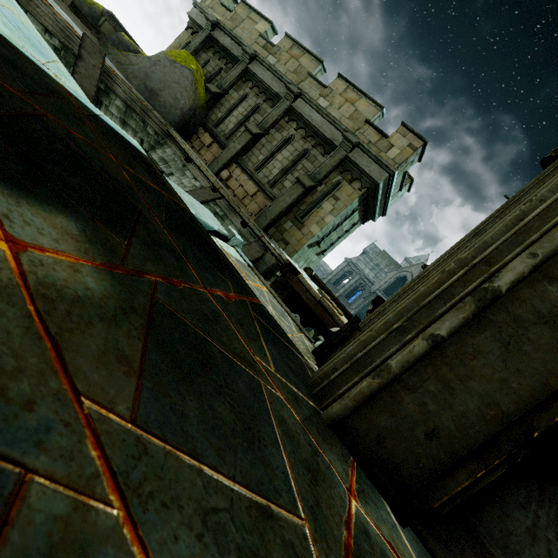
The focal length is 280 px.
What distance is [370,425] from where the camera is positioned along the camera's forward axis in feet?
4.66

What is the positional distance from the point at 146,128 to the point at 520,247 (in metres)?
12.2

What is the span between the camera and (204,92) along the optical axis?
41.8 ft

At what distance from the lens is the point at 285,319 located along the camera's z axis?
4.62 meters

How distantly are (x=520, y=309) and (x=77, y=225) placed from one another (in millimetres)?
1880

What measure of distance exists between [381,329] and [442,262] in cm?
277

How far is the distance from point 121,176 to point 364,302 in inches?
1999

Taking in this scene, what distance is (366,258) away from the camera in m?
51.4

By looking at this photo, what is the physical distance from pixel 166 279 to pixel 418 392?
1309mm

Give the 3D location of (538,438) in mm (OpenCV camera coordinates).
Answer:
(1222, 750, 1314)

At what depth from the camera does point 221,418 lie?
80cm

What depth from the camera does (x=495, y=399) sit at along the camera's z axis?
129 centimetres

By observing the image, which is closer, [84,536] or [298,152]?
[84,536]

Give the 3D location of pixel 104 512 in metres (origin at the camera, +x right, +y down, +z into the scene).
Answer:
(-0.27, 0.35, 0.42)

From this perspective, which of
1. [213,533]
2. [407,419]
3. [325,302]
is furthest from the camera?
[325,302]

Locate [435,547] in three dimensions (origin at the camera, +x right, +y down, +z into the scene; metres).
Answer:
(0.71, 1.21, 1.26)

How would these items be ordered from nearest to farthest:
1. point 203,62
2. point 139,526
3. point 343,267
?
point 139,526 < point 203,62 < point 343,267

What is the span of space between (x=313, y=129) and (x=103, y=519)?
12996 mm

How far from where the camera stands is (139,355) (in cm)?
72

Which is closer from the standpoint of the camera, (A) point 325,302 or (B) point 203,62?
(A) point 325,302

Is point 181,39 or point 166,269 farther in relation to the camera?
point 181,39

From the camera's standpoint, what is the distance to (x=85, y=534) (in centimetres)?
39

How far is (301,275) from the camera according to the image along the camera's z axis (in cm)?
905
